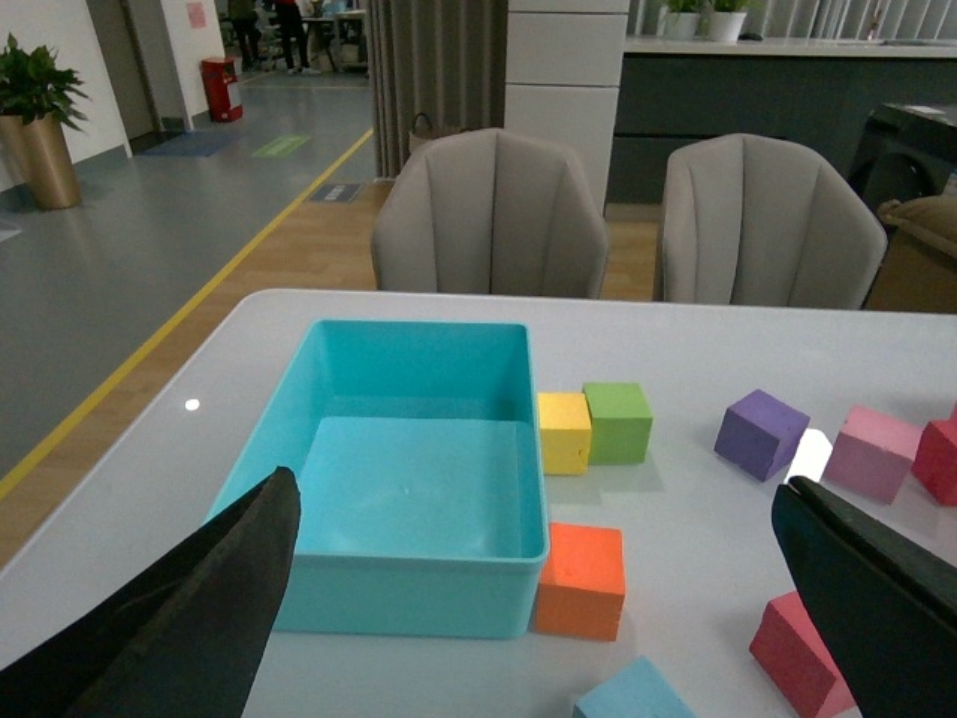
To center the orange cube at pixel [582, 578] on the tool axis, the gripper moves 6 centimeters to the right and 27 centimeters down.
For the fingertips to be even with the orange cube at pixel [582, 578], the arm must advance 21 centimeters.
